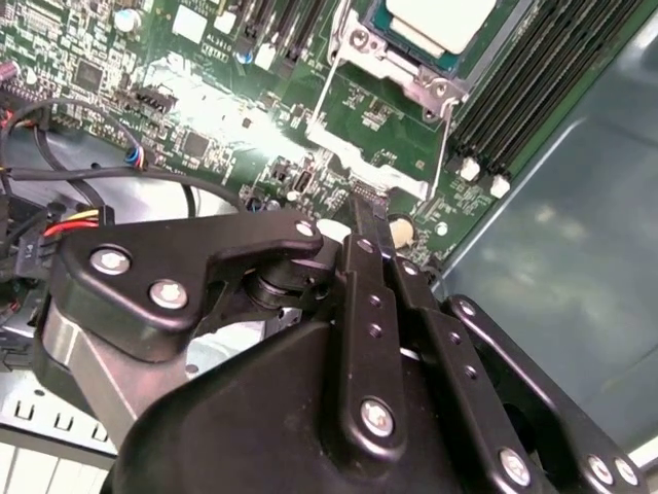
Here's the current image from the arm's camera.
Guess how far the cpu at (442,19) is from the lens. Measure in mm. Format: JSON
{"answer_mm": 180}

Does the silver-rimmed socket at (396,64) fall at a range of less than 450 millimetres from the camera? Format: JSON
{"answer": true}

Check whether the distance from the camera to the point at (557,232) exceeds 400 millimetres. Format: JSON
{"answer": false}

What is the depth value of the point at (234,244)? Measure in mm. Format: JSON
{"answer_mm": 93}

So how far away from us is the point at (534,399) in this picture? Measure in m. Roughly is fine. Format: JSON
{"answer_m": 0.10}

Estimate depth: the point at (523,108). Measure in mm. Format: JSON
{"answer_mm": 205}

